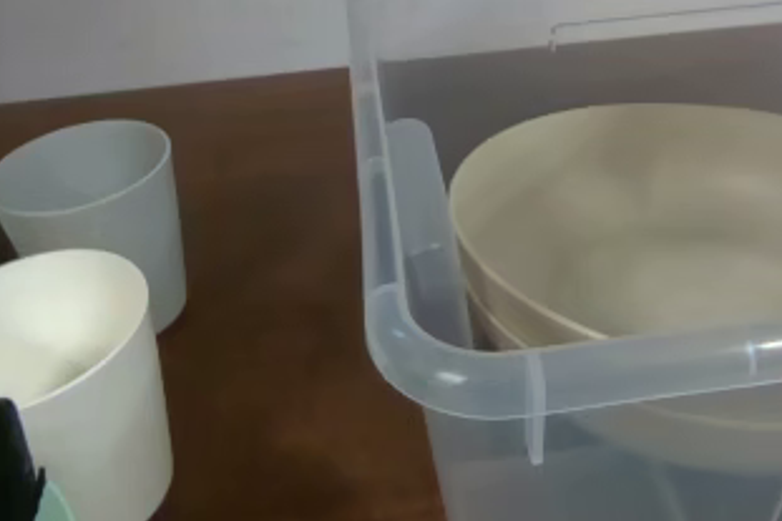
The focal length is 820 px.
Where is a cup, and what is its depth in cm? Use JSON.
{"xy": [84, 177], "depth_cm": 37.4}
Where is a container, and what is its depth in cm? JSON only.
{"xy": [725, 18], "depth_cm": 40.7}
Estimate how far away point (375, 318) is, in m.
0.166
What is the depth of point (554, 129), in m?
0.383
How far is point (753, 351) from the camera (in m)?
0.154
